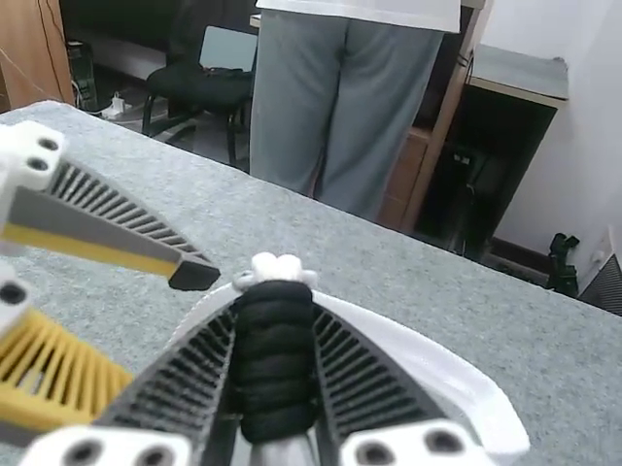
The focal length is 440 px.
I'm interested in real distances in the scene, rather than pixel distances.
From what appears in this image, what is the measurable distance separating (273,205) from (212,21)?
146.3cm

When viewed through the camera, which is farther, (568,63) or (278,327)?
(568,63)

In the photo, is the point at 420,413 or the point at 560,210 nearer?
the point at 420,413

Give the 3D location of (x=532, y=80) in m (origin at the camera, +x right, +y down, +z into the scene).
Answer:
(0.654, -0.427, 1.279)

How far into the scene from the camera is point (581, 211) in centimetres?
154.6

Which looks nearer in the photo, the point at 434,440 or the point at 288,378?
the point at 434,440

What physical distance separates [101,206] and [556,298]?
0.51 m

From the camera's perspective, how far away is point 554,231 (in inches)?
64.39

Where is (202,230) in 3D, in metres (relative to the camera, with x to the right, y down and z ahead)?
(-0.117, 0.003, 0.504)

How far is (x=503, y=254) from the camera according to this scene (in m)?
1.69

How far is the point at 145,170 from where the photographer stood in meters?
0.58

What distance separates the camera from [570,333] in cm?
46.3

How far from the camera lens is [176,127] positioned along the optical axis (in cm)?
190.5

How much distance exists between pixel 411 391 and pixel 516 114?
158.2 cm

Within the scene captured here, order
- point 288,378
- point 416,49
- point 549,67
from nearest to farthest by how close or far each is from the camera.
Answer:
1. point 288,378
2. point 416,49
3. point 549,67

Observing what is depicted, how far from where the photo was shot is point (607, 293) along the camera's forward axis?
1.24 meters

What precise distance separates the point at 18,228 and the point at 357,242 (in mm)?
422

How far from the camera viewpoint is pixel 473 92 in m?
1.44

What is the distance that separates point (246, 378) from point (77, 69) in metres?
2.23

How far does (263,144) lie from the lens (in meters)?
0.96

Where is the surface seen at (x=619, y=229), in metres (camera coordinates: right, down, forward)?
(0.928, 0.005, 1.305)

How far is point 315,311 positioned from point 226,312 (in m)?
0.02

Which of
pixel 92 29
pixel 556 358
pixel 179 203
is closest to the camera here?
pixel 556 358
